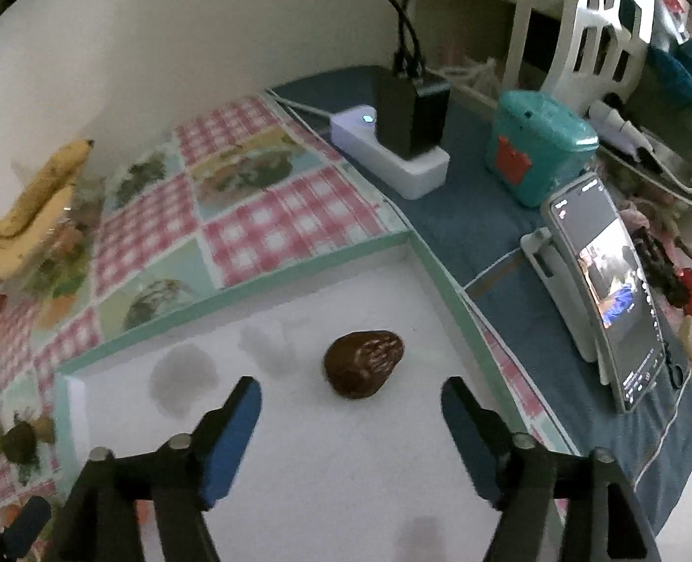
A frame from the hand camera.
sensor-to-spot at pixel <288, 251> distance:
213 millimeters
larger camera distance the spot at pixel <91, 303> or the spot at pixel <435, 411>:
the spot at pixel <91, 303>
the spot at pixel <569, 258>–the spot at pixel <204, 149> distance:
371 millimeters
